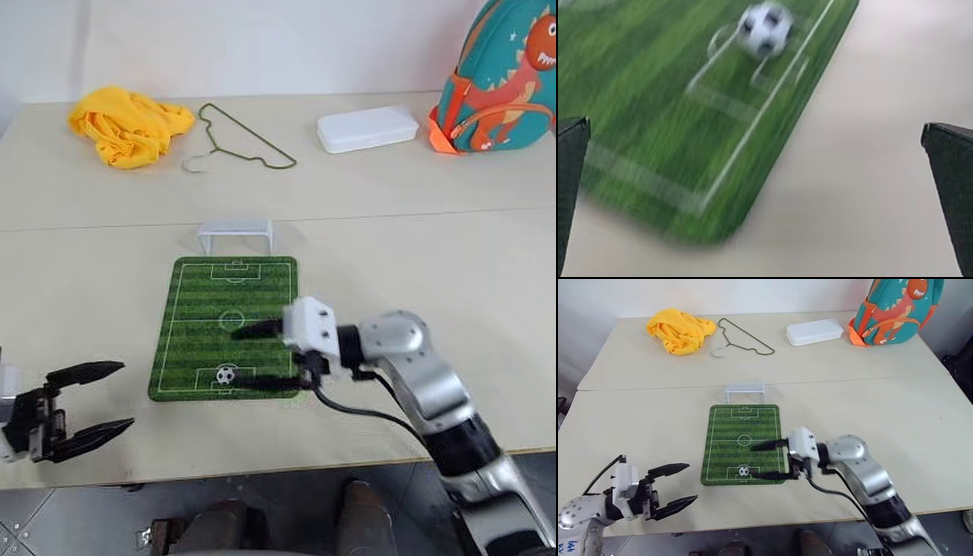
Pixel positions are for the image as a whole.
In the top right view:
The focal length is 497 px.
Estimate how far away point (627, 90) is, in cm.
18.3
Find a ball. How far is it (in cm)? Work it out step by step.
Position in the image: (764, 29)
Edge pixels: (741, 16), (787, 42)
Apparent span = √((787 − 741)² + (42 − 16)²) = 53 px
Physical span ≈ 2.5 cm
Depth = focal length × physical span ÷ apparent span = 497 × 2.5 ÷ 53 = 23.4 cm
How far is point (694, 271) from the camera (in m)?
0.137
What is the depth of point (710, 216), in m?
0.146
